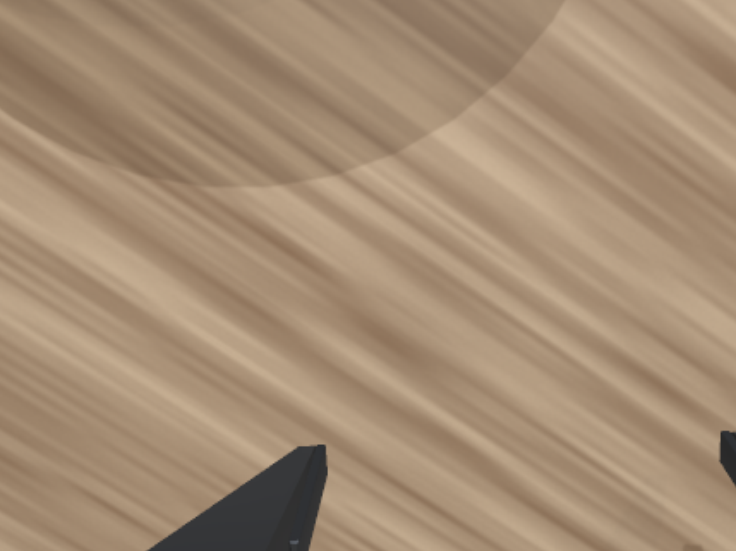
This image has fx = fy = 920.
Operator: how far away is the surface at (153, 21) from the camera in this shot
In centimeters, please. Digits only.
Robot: 13.9
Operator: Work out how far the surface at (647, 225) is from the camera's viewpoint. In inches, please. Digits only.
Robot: 5.5
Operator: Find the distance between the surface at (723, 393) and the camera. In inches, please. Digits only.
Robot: 5.8
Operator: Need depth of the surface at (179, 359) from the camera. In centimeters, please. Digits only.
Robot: 15.3
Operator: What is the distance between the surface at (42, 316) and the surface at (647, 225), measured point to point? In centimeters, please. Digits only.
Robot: 9.8
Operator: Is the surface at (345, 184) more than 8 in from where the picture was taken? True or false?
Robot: False
